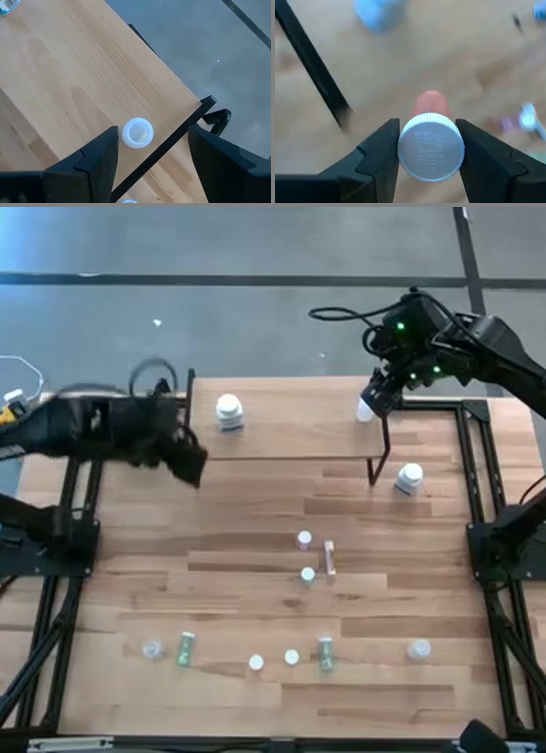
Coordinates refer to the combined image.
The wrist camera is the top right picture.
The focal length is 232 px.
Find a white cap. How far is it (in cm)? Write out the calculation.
Pixel: (430, 148)
Edges: (431, 112), (431, 181)
Apparent span = 181 - 112 = 69 px
Actual span ≈ 2.7 cm
Distance from the camera = focal length × actual span / apparent span = 232 × 2.7 / 69 = 9.1 cm
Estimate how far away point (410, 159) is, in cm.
8.9
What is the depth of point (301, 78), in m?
0.350
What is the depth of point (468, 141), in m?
0.085
